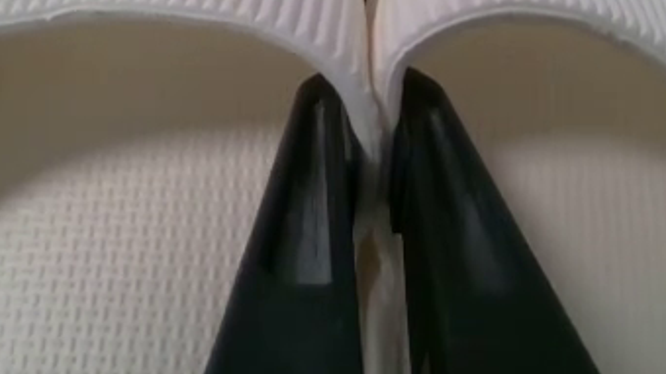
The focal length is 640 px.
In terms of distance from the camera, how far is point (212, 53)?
0.147m

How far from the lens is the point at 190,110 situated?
14.9 cm

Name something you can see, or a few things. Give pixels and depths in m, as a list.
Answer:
- cream slippers (171, 65): 0.147 m

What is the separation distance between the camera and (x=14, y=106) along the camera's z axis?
0.465ft

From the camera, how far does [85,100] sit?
0.480ft

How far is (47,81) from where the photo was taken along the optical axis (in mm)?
144

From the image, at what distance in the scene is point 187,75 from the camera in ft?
0.486

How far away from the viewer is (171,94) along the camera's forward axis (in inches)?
5.85
